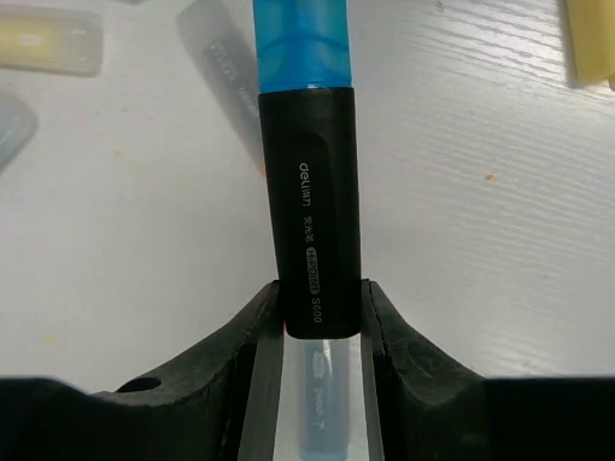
<question>Compute the depth of the spot at <310, 178> in camera coordinates. Roughly is fine.</question>
<answer>Maybe 13 cm.</answer>
<question>Compute the depth of the spot at <206, 210> in camera coordinates. Roughly is fine.</question>
<answer>Maybe 23 cm.</answer>
<question>Compute the depth of the spot at <238, 181> in camera coordinates. Roughly is fine.</question>
<answer>Maybe 23 cm.</answer>
<question>Compute the depth of the spot at <398, 15> in camera coordinates. Roughly is fine.</question>
<answer>Maybe 20 cm.</answer>
<question>Compute the depth of the spot at <179, 80> in camera coordinates. Roughly is fine.</question>
<answer>Maybe 22 cm.</answer>
<question>Compute the depth of the spot at <610, 243> in camera coordinates. Roughly is fine.</question>
<answer>Maybe 20 cm.</answer>
<question>Can you tell how far the spot at <119, 349> is from the camera? Roughly is fine.</question>
<answer>26 cm.</answer>
